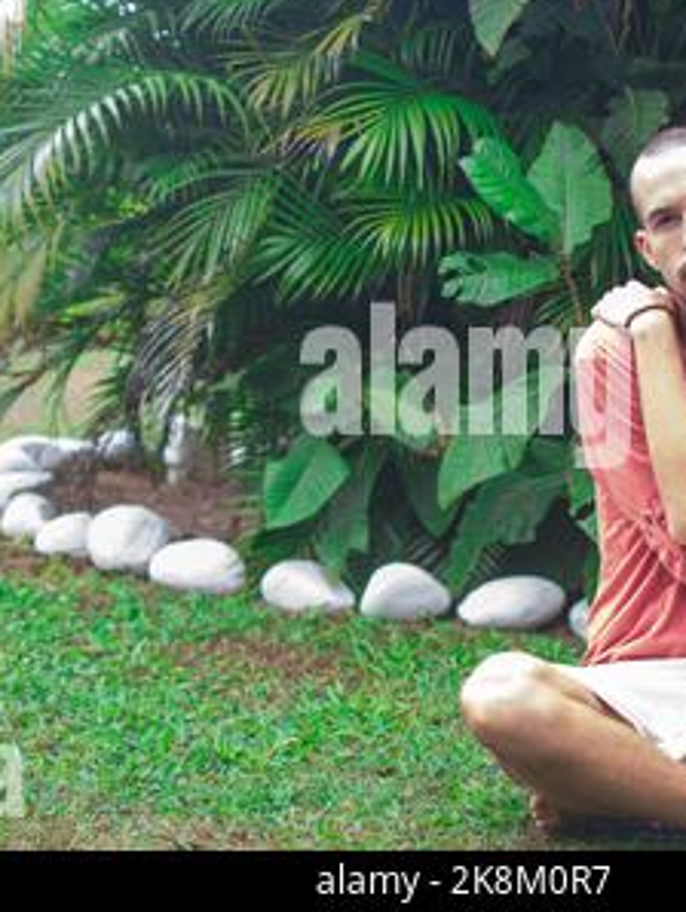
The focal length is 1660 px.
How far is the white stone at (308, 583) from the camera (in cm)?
525.4
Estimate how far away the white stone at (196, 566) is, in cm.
553.9
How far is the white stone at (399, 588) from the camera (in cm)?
515.6
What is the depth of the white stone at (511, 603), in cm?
508.2
